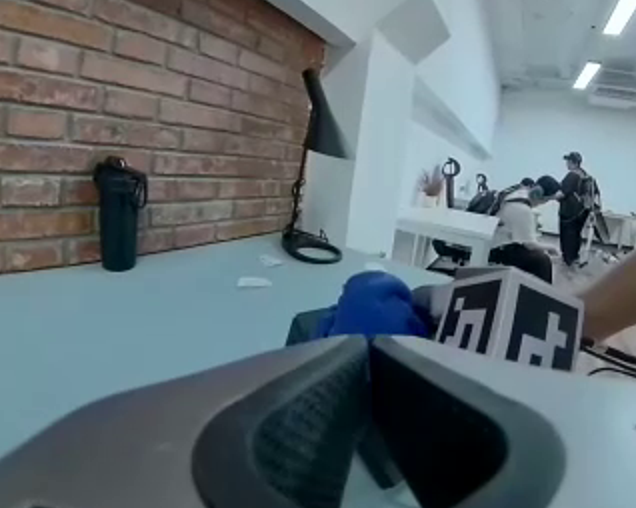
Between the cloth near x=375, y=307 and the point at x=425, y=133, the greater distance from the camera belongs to the point at x=425, y=133.
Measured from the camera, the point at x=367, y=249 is 3.6 feet away.
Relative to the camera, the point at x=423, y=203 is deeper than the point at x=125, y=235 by 5.6 feet.
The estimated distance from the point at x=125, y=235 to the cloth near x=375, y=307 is 1.7 feet.
